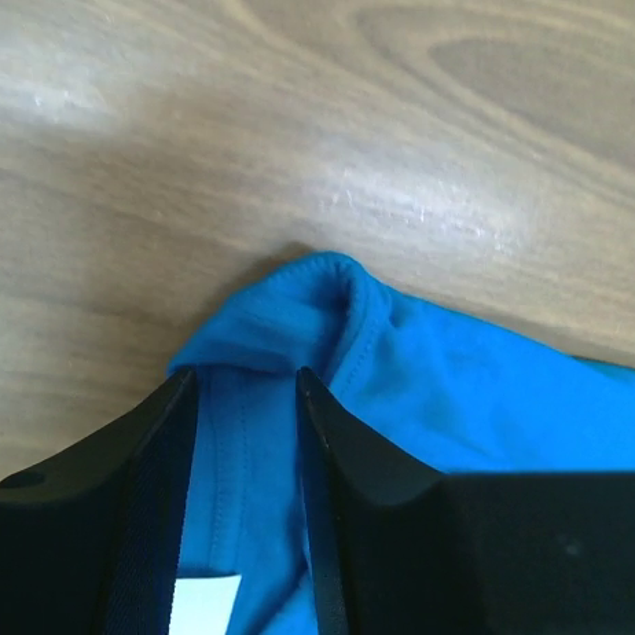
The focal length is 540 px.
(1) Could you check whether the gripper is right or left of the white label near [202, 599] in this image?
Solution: right
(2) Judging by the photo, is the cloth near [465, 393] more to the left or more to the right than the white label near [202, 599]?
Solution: right
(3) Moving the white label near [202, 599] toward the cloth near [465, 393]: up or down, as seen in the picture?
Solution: up
